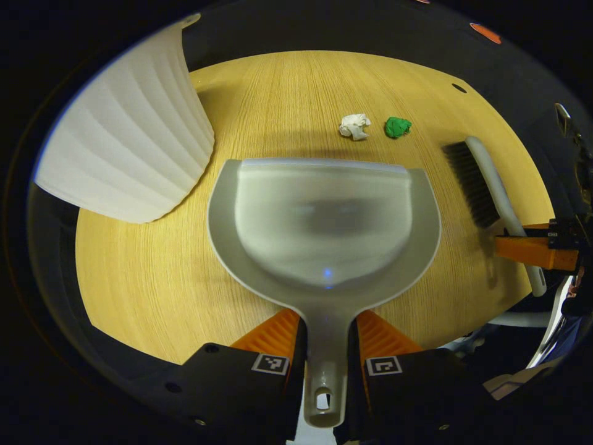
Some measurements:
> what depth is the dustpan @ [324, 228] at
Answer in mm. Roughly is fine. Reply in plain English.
Roughly 166 mm.
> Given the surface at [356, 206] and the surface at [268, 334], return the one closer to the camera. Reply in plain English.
The surface at [268, 334] is closest.
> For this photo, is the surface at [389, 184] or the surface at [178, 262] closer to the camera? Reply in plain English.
The surface at [389, 184] sits closer.
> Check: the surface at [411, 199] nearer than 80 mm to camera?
no
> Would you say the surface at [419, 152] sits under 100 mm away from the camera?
no
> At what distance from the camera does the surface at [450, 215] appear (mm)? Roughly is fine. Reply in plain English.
That's 183 mm.
